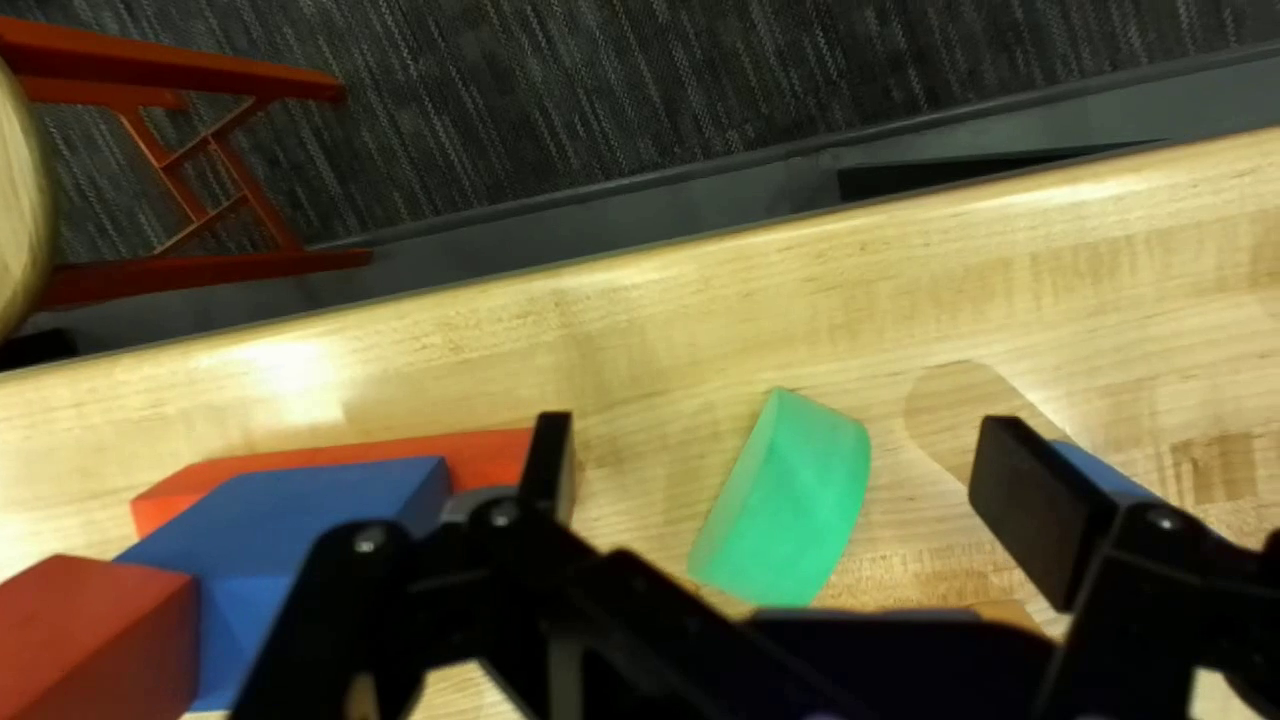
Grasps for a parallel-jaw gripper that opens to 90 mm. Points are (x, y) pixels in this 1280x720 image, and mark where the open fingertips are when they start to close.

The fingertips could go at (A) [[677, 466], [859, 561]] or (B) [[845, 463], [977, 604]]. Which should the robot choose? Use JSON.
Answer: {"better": "A", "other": "finger_hits_object"}

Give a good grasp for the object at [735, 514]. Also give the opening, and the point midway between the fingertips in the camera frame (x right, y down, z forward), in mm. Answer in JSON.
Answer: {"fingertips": [[688, 455], [858, 557]], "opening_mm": 75, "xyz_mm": [49, 54, 271]}

